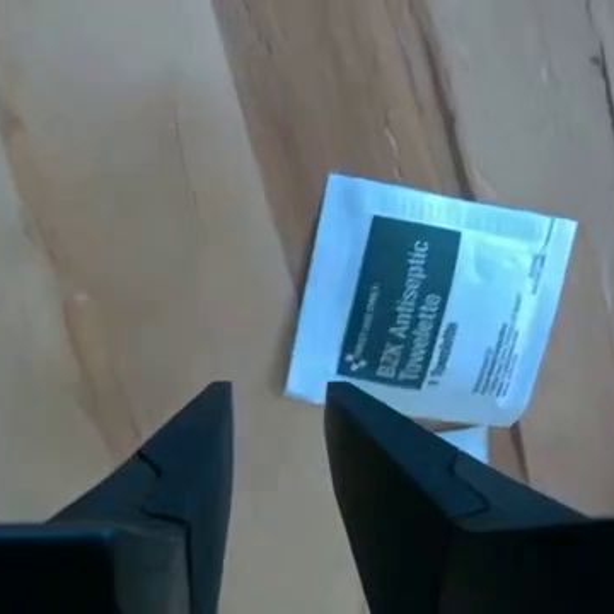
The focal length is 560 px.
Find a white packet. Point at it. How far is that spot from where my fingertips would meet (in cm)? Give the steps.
Where the fingertips would meet: at (280, 403), depth ≈ 10.9 cm
White packet: at (437, 266), depth ≈ 13.0 cm
Forward = object depth − fingertip depth = 13.0 − 10.9 = 2.1 cm
Right of the fingertips ≈ 3.9 cm
Down from the fingertips ≈ -2.8 cm
Straight-line distance = √(forward² + right² + down²) = √(2.1² + 3.9² + (-2.8)²) = 5.2 cm
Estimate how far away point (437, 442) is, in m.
0.077
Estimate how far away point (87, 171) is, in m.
0.122
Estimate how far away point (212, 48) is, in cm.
11.6
